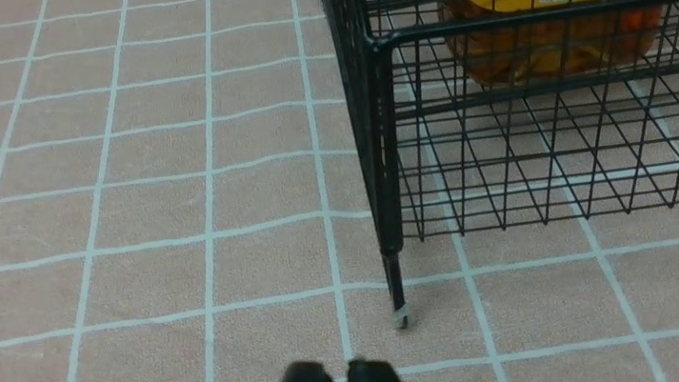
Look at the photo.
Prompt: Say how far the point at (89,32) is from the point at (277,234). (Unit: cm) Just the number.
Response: 20.6

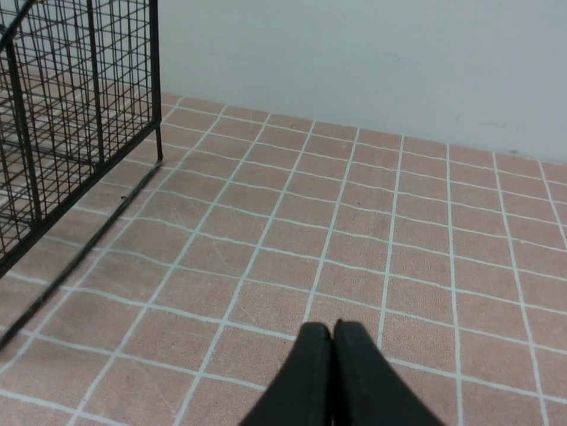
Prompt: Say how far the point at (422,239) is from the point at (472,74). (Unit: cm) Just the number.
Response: 24.2

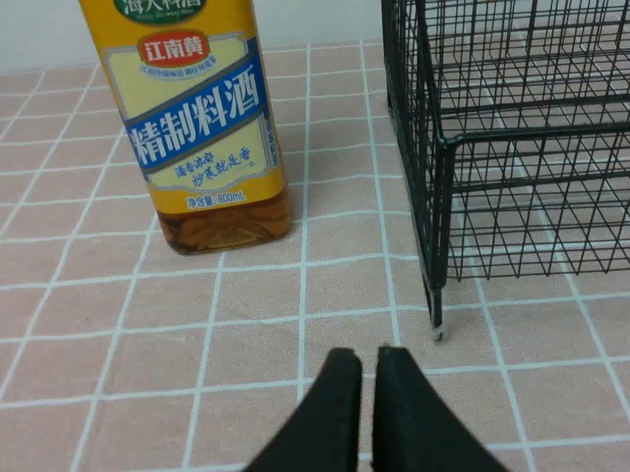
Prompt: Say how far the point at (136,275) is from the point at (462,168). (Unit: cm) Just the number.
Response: 21.9

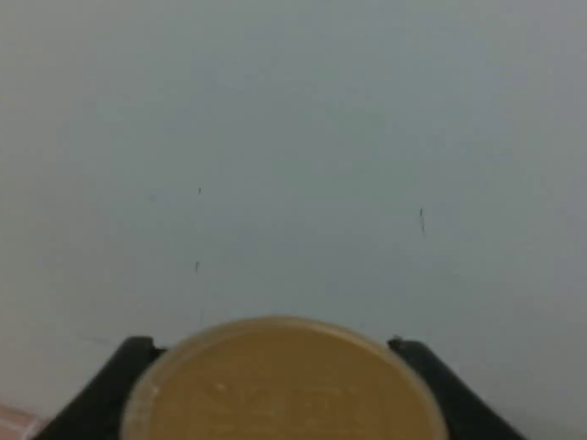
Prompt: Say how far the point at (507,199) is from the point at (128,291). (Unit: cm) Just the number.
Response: 20.7

